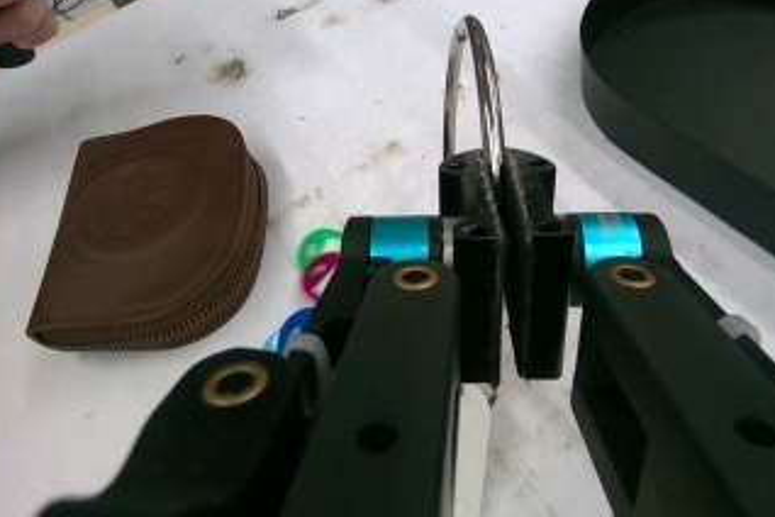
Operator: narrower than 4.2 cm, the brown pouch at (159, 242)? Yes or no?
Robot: No
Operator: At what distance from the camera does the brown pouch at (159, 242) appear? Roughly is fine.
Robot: It's 0.21 m away.
